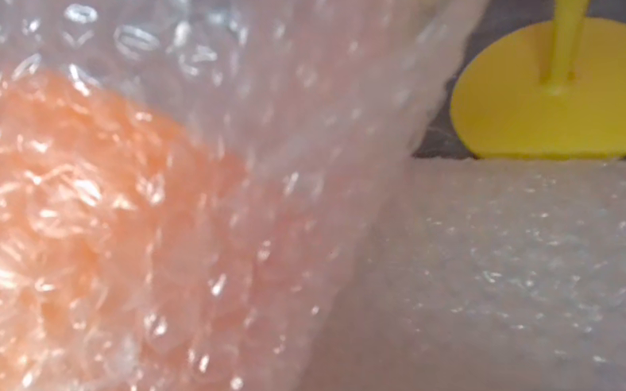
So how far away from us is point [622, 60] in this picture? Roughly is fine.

270 millimetres

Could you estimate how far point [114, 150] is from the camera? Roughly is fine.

83 millimetres

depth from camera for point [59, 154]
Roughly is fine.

83 millimetres

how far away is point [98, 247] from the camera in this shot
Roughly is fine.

81 millimetres

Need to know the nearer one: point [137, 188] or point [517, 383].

point [137, 188]

